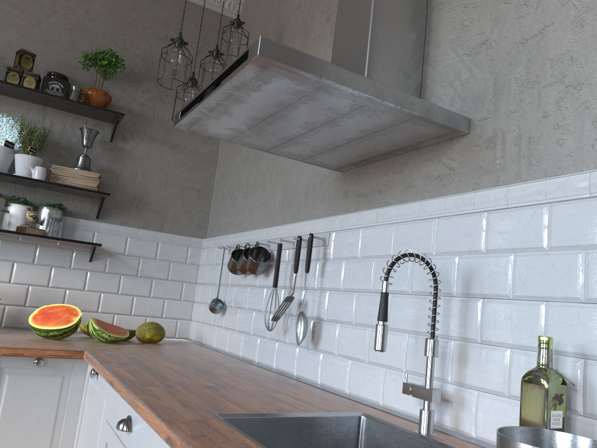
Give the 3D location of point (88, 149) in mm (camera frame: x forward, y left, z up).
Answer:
(3162, 1424, 459)

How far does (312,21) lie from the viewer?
8.83 feet

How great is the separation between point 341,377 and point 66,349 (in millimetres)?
1221

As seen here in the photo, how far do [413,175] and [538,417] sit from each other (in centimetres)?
93

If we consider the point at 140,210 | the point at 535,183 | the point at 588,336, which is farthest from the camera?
the point at 140,210

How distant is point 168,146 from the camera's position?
11.2 ft

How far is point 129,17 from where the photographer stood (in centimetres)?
336

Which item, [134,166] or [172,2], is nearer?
[134,166]

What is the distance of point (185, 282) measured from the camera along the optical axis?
337cm

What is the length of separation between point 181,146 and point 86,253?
36.4 inches

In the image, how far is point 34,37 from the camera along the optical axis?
306cm

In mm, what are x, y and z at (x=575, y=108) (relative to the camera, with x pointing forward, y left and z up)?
(1288, -634, 289)

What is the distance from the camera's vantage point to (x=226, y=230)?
323 centimetres

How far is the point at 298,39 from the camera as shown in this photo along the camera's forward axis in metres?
2.80

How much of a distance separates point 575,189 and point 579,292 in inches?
9.4

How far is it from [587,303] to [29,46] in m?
3.23

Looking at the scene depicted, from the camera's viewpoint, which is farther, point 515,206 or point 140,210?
point 140,210

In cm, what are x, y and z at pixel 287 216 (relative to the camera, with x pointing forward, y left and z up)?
(254, 17, 4)

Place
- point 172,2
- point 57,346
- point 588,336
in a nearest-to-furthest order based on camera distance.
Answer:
1. point 588,336
2. point 57,346
3. point 172,2

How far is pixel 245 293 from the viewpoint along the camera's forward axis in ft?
8.85

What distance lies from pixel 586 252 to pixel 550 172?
0.25 metres

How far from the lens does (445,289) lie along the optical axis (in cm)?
150

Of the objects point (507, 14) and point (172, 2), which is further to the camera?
point (172, 2)
